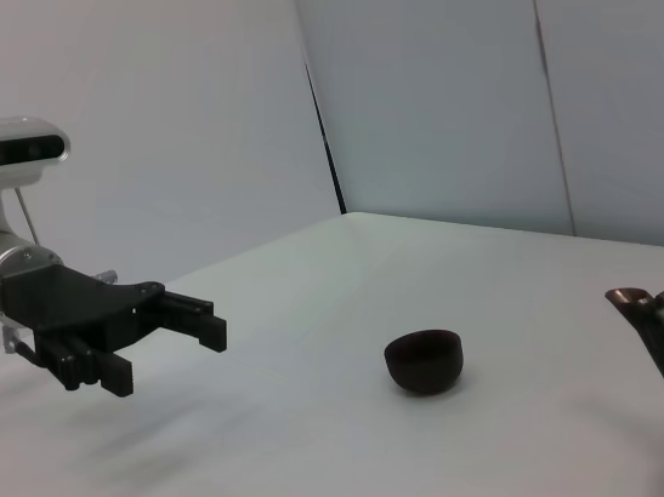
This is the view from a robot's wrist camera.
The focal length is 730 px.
width across the teacup: 48 mm.
the teacup camera range: 470 mm.
